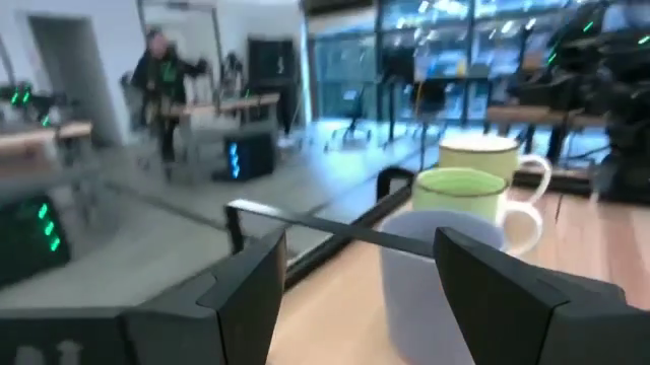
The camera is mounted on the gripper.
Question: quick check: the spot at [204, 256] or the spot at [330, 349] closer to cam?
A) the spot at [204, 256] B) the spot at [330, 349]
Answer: B

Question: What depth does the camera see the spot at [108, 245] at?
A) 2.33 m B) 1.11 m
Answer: A

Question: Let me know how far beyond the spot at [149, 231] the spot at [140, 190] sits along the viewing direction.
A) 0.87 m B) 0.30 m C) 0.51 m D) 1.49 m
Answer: A

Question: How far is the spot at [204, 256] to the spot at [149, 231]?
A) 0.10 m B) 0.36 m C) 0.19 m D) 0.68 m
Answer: D

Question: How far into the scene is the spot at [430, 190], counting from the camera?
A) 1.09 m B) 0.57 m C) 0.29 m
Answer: C

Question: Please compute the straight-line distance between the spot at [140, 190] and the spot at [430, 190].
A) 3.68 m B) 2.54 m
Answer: A

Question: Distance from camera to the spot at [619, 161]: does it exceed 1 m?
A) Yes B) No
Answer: B

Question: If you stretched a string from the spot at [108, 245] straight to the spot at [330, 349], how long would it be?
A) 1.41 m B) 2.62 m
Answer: B

